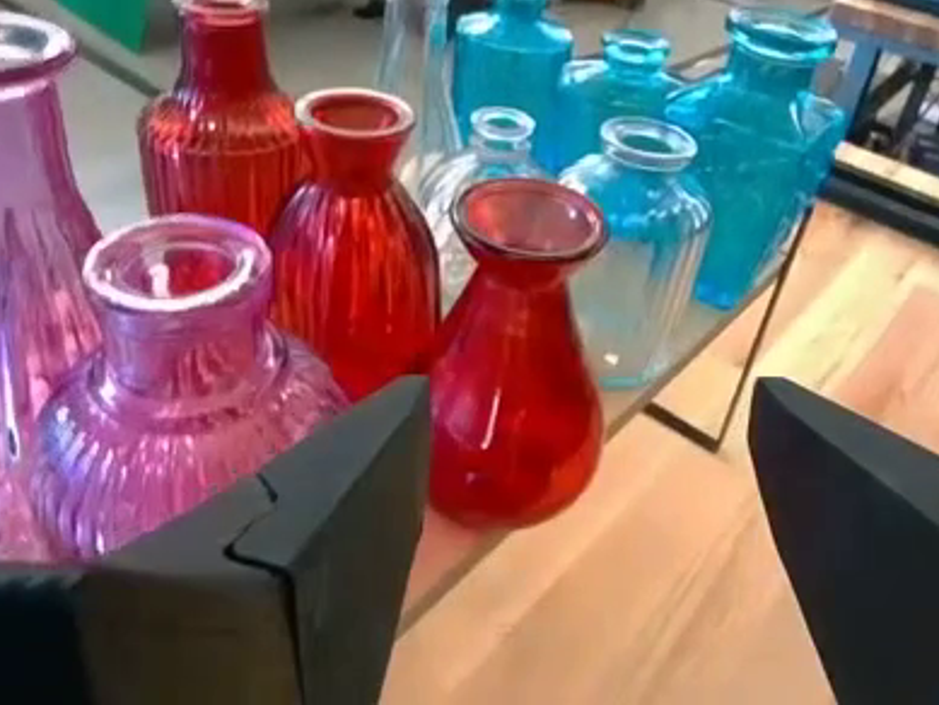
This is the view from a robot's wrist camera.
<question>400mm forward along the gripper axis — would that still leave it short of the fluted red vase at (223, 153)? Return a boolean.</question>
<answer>False</answer>
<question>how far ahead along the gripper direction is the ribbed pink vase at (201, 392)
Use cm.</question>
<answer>Roughly 3cm</answer>
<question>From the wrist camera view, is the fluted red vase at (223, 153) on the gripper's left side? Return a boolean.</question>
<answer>True</answer>
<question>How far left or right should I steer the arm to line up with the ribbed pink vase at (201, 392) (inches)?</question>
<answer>Left by 3in</answer>
